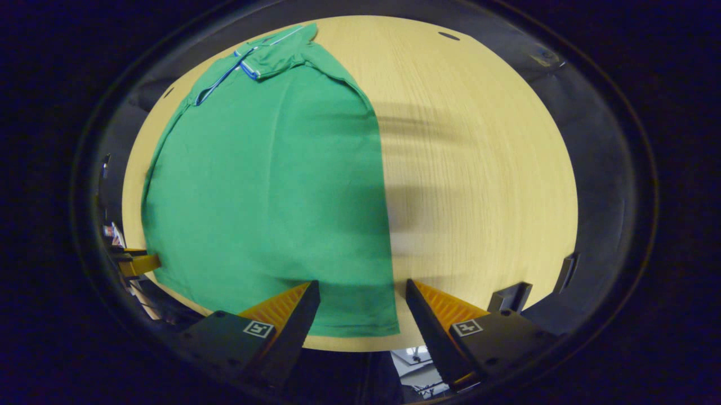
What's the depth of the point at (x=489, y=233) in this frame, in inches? 5.3 in
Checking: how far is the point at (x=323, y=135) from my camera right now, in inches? 5.4 in
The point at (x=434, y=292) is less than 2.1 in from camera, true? nope
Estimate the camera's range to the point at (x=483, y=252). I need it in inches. 5.2 in
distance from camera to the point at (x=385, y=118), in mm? 141 mm
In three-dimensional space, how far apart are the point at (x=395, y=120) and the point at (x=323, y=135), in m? 0.065 m
